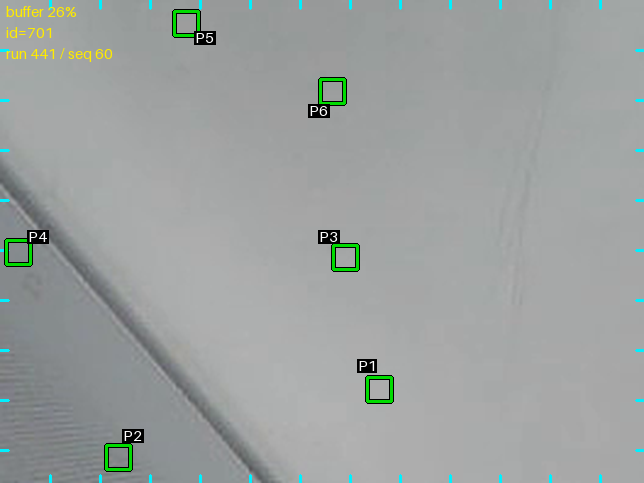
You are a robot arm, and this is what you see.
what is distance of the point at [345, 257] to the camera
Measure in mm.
465 millimetres

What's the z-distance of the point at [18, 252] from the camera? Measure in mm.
448 millimetres

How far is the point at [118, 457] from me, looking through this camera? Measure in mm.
451 millimetres

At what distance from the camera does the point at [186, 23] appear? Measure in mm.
415 millimetres

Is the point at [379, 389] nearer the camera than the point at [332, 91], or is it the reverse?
the point at [332, 91]

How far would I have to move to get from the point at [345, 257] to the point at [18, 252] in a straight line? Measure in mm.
100 millimetres

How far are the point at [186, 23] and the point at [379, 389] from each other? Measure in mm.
152 millimetres

